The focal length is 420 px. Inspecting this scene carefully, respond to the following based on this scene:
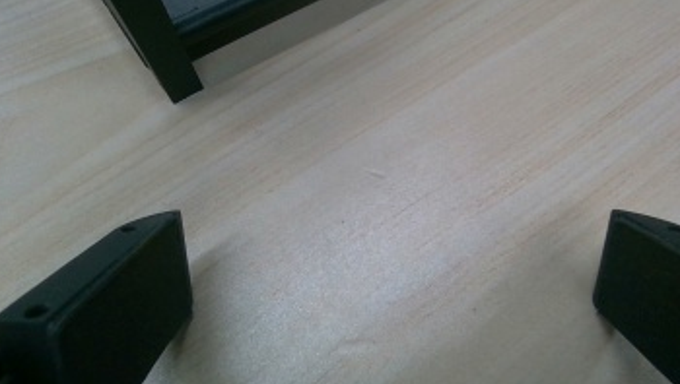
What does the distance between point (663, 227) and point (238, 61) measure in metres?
0.10

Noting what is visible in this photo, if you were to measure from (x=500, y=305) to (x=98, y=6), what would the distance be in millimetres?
133

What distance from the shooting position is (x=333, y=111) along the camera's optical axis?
0.340ft

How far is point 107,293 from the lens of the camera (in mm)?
56

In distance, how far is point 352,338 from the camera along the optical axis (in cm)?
7.8

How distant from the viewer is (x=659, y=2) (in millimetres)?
121

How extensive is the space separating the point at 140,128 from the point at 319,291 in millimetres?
59

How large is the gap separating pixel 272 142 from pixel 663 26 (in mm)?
114

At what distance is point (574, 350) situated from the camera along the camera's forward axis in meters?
0.08

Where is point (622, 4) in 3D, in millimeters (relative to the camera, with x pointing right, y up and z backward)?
(82, 55, -121)

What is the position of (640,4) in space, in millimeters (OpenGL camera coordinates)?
(88, 55, -121)

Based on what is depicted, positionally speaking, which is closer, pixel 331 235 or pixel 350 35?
pixel 331 235

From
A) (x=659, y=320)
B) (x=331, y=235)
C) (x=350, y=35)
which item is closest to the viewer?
(x=659, y=320)

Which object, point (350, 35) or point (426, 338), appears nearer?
point (426, 338)

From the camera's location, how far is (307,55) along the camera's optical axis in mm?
113

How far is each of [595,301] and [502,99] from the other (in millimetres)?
52

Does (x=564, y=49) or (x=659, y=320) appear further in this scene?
(x=564, y=49)

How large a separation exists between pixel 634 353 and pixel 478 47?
8.0 cm

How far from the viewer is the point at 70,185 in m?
0.10

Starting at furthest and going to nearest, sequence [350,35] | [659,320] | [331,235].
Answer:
[350,35] > [331,235] > [659,320]

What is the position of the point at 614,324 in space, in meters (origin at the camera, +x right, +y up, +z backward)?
(0.047, -0.023, -0.070)

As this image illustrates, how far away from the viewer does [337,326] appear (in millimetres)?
79

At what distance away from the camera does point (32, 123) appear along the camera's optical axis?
0.339 feet
